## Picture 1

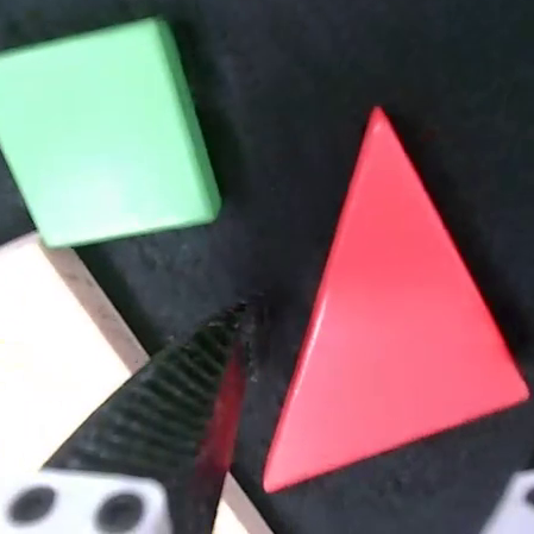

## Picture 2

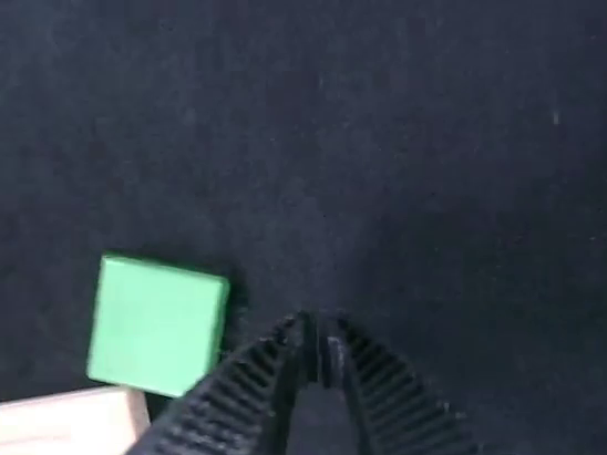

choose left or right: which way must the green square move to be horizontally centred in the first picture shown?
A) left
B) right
B)
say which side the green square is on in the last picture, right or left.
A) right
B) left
B)
